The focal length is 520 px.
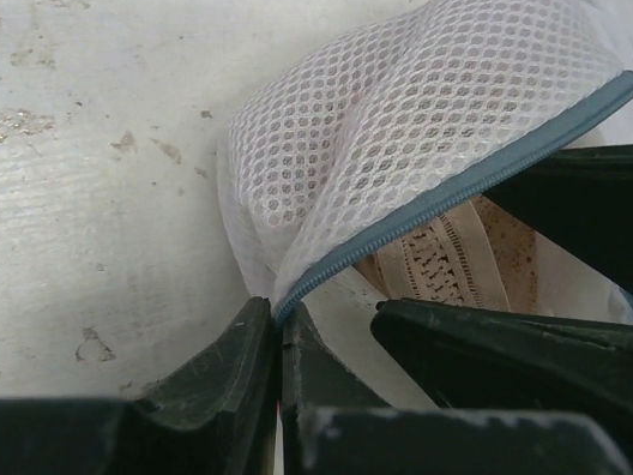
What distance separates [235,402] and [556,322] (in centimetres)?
5.9

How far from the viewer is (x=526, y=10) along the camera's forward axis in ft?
0.46

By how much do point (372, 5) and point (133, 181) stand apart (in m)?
0.14

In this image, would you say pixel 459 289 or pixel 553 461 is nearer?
pixel 553 461

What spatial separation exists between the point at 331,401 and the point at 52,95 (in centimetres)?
15.1

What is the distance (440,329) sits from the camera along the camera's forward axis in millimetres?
104

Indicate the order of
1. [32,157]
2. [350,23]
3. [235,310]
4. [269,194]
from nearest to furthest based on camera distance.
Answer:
1. [269,194]
2. [32,157]
3. [235,310]
4. [350,23]

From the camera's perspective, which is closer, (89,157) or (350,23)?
(89,157)

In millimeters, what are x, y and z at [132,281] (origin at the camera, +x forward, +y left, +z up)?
(182, 66, -16)

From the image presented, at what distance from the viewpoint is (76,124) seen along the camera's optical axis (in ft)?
0.58

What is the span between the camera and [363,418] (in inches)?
1.30

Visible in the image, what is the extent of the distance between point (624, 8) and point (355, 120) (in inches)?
11.18

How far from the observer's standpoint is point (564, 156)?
141mm

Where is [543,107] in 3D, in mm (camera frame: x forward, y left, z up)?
(127, -55, 31)

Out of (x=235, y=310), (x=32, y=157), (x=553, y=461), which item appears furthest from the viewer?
(x=235, y=310)

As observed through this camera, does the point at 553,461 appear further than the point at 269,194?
No

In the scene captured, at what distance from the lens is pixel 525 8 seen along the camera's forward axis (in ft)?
0.46

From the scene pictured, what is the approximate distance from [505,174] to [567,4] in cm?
6.0

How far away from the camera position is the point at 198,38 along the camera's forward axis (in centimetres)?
19.8

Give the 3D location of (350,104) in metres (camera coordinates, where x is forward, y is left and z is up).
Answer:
(0.147, -0.009, 0.037)

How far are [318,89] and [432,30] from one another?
0.115ft

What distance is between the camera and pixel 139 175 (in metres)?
0.18

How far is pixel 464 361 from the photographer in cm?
10.3
